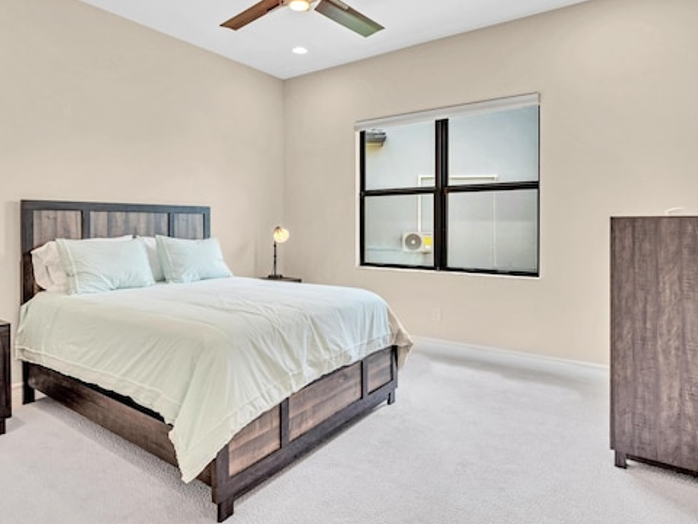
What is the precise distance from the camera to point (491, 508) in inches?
78.8

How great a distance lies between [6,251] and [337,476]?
268 cm

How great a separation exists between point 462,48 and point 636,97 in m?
1.48

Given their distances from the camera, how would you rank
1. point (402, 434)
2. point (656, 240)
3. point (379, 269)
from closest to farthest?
point (656, 240), point (402, 434), point (379, 269)

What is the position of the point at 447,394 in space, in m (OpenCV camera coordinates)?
(0.71, 0.95, 3.33)

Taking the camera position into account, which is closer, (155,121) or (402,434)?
(402,434)

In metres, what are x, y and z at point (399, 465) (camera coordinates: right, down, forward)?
(0.26, 1.03, 2.35)

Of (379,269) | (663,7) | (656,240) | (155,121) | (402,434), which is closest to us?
(656,240)

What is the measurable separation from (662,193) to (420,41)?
7.92 ft

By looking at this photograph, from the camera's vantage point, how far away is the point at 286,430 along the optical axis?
2.25 m

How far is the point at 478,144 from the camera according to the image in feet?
14.0

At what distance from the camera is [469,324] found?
4190 mm

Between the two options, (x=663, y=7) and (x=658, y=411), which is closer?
(x=658, y=411)

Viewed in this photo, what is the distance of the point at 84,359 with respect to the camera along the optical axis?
250 cm

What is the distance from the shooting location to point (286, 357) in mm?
2249

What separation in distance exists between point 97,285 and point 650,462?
337cm

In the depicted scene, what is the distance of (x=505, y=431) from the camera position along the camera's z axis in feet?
8.99

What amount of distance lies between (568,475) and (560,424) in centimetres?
63

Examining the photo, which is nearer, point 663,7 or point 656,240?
point 656,240

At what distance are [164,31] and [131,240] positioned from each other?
6.26 ft

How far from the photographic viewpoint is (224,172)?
4614mm

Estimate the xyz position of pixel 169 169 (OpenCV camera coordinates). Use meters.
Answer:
(-1.64, -0.85, 4.08)

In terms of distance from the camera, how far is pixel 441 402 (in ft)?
10.4
